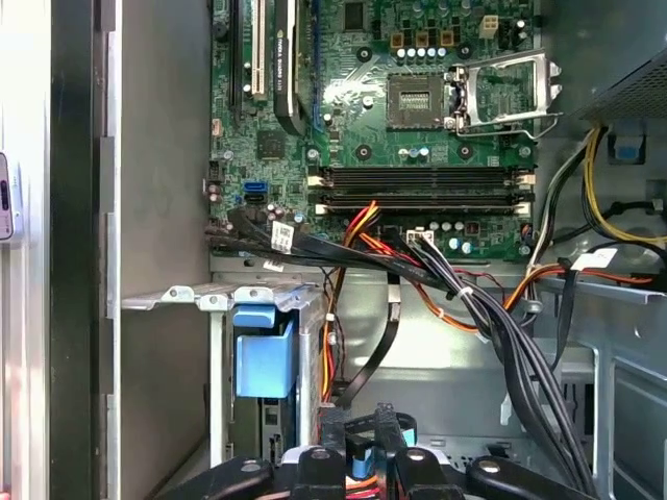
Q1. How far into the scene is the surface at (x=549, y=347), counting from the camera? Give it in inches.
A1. 10.1

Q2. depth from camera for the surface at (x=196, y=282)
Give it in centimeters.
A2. 30.5

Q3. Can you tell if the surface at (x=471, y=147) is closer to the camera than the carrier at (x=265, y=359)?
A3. nope

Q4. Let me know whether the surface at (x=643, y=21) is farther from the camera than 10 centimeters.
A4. yep

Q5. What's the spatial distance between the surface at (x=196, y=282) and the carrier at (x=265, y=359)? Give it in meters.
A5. 0.149

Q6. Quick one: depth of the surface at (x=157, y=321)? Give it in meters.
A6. 0.252

